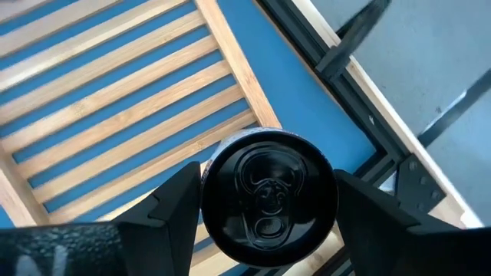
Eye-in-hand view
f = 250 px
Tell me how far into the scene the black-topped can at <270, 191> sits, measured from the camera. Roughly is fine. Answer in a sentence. Looking through the camera, the black-topped can at <270, 191> is about 10 cm away.
